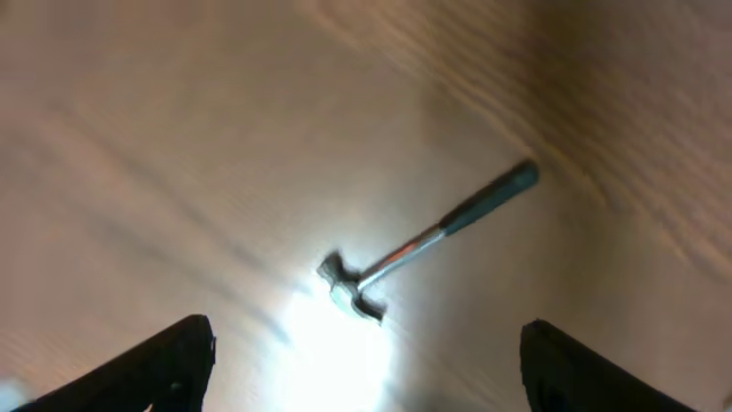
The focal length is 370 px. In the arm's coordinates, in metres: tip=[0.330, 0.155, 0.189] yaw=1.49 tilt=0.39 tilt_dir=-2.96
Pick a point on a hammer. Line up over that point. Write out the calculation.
Hammer: at (423, 247)
Where the gripper would land: (394, 228)
Gap right in the picture ≈ 0.022 m
Gap up in the picture ≈ -0.015 m
Picture right, in the arm's axes = (cos(yaw), sin(yaw)) = (cos(1.49), sin(1.49)) = (0.081, 0.997)
Picture up, in the arm's axes = (-sin(yaw), cos(yaw)) = (-0.997, 0.081)
Move = gap right × picture right + gap up × picture up = 0.022 × (0.081, 0.997) + (-0.015) × (-0.997, 0.081) = (0.017, 0.021) m
Goal = tip + move = (0.330, 0.155) + (0.017, 0.021) = (0.347, 0.176) m
Length of the move = √(0.017² + 0.021²) = 0.027 m
Lined up before the move (within 0.02 m)? 0.027 ≥ 0.02, so no
